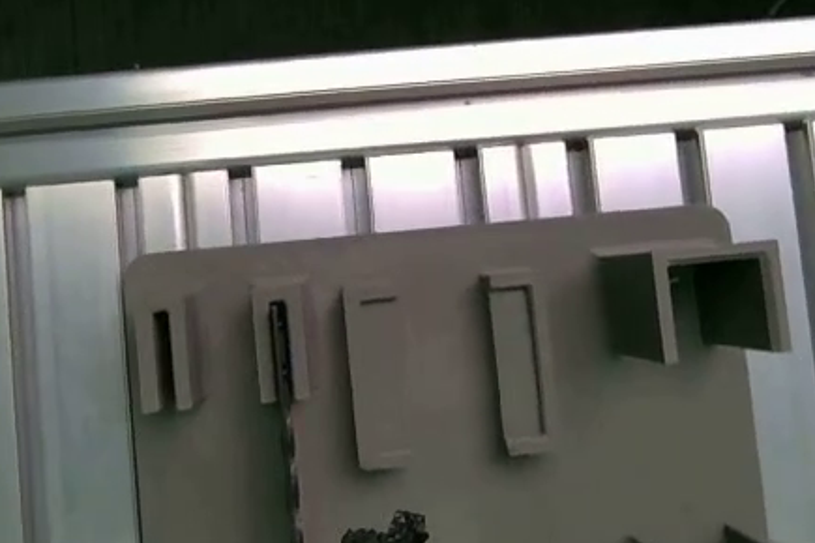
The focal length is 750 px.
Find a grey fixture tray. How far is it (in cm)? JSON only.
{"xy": [531, 384], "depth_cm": 23.9}
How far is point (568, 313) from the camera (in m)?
0.250
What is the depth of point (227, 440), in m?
0.246
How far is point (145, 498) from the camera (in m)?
0.245
